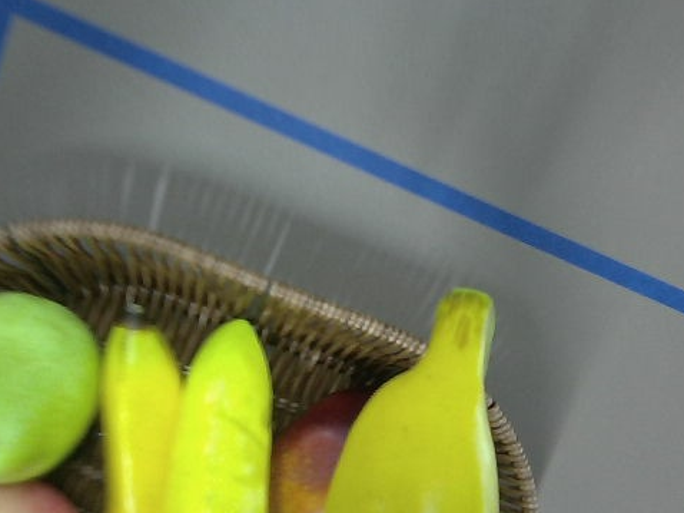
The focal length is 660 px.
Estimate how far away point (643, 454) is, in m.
0.381
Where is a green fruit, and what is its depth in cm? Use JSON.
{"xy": [0, 386], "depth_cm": 26.5}
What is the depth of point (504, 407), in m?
0.378
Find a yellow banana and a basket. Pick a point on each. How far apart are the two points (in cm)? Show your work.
Yellow banana: pixel (140, 373), depth ≈ 29.1 cm
Basket: pixel (325, 347), depth ≈ 32.2 cm
Gap across the image ≈ 8.1 cm
Depth gap = 32.2 − 29.1 = 3.1 cm
Total distance = √(gap across the image² + depth gap²) = √(8.1² + 3.1²) = 8.7 cm
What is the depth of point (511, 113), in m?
0.349
